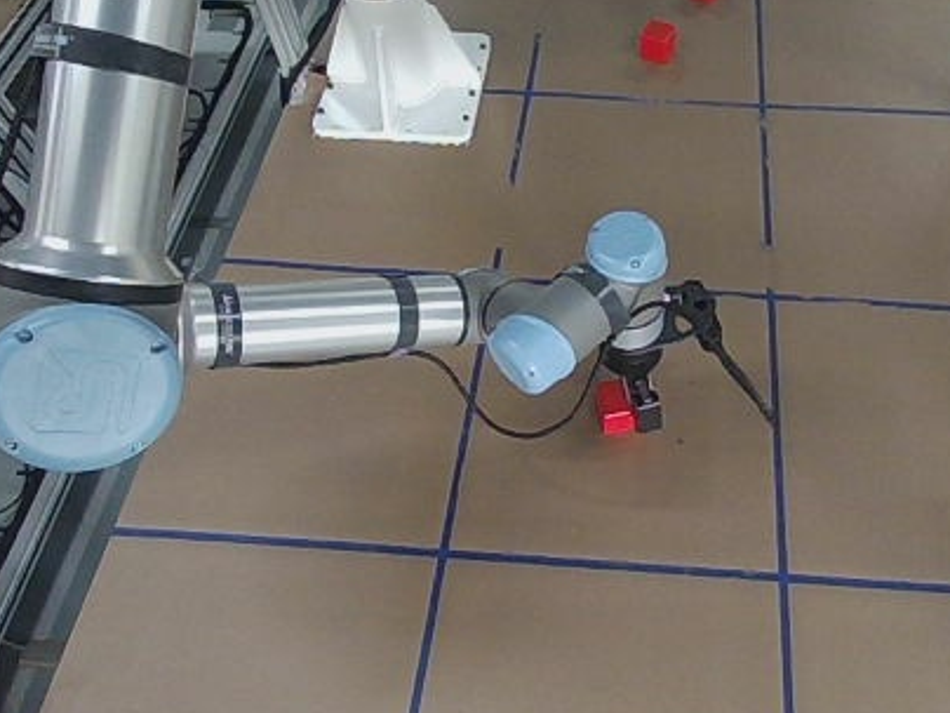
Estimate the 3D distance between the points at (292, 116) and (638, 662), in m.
1.025
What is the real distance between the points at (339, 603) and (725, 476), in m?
0.478
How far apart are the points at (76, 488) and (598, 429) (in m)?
1.414
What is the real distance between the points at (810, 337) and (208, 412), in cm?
80.7
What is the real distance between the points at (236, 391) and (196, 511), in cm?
16.6
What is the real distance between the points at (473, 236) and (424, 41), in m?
0.333
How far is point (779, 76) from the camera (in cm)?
150.7
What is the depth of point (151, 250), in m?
0.590
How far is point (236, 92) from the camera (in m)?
2.549
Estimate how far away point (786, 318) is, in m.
1.218
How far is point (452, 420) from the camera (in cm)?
112.2
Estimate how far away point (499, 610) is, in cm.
98.4
